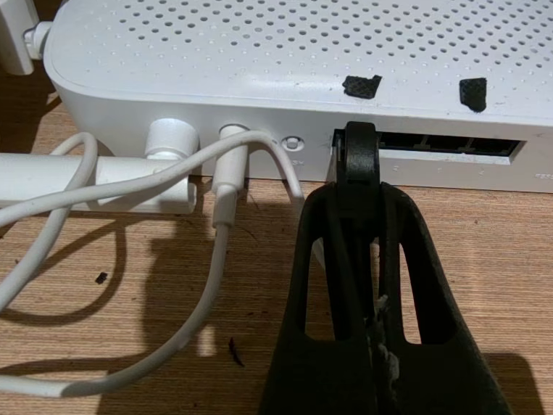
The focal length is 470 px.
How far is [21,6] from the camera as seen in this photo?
14.1cm

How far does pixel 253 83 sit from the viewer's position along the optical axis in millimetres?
126

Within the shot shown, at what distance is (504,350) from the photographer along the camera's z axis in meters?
0.123

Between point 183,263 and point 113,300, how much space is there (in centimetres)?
2.1

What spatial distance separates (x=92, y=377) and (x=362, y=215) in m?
0.078

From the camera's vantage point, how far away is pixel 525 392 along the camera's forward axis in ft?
0.385

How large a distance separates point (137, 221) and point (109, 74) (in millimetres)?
42

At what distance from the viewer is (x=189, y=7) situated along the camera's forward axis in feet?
0.458

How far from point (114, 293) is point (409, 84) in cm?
9.8

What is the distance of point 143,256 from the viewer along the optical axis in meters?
0.138

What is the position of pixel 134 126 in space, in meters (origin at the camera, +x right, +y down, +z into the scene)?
(-0.038, -0.022, 0.132)

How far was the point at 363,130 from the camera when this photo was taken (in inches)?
4.92

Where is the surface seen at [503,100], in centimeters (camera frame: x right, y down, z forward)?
(6.2, -2.9, 12.4)

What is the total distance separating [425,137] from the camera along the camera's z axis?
13.3 centimetres

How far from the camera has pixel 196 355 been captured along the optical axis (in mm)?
123

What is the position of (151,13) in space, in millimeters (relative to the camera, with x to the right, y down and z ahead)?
(-35, -54, 138)

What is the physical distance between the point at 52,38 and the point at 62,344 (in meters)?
0.081

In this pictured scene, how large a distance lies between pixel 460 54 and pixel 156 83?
0.276 ft
